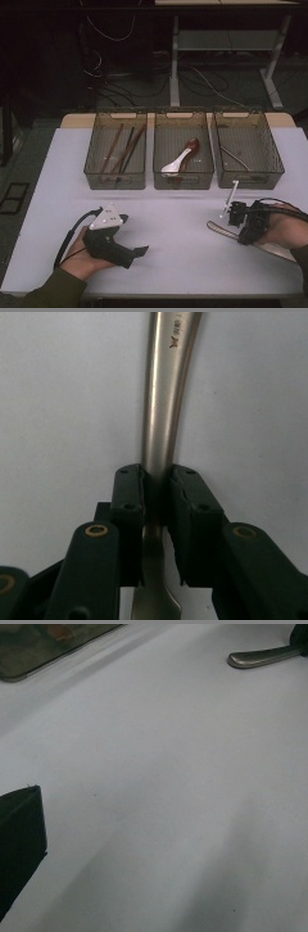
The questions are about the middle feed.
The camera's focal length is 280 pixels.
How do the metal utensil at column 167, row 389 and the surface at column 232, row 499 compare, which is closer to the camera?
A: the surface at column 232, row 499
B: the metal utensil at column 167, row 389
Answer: B
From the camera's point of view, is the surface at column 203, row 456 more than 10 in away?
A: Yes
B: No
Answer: B
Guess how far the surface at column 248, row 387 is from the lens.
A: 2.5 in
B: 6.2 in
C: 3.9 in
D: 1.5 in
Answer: C
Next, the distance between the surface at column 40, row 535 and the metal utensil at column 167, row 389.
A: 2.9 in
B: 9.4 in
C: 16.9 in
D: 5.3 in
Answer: A
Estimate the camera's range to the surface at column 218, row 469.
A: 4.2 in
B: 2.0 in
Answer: A
